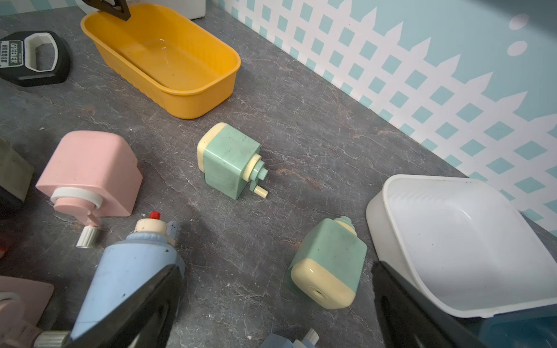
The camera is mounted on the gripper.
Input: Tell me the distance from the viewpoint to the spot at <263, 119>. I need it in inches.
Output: 15.1 in.
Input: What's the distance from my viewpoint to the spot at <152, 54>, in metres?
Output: 0.411 m.
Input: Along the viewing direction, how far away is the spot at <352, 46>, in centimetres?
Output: 47.5 cm.
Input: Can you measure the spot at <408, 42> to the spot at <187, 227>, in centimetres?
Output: 53.3 cm.
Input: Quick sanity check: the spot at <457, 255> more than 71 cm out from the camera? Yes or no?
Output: No.
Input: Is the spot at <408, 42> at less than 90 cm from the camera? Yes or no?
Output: Yes.
